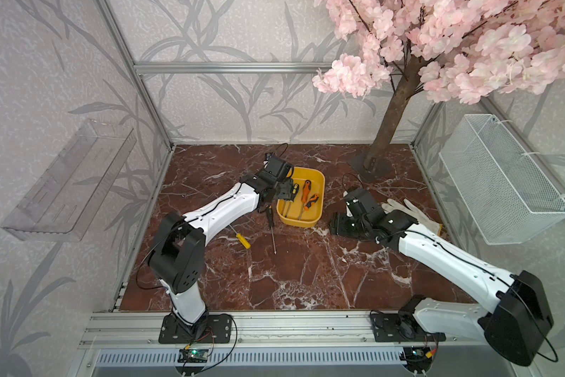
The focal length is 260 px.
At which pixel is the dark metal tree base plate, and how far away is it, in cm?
(386, 170), 112.6 cm
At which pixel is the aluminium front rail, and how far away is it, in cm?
(249, 328), 76.2 cm
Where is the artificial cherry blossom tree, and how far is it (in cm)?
(471, 28), 56.6 cm
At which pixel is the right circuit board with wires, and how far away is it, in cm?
(419, 359), 72.6 cm
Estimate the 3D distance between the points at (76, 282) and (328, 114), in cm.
105.1
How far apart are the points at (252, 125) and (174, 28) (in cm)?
48.0
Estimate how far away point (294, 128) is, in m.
1.22
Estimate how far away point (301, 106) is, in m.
1.12
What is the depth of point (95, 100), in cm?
79.5
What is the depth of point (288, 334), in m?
0.74
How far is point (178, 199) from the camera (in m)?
1.04
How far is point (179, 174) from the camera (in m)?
1.12
